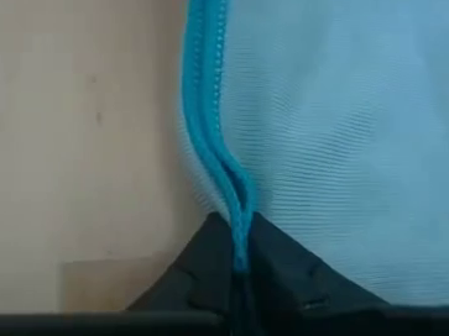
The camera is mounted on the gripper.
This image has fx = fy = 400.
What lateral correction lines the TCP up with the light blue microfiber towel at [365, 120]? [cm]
Right by 5.0 centimeters.
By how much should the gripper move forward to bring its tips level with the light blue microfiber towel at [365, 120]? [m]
0.042 meters.
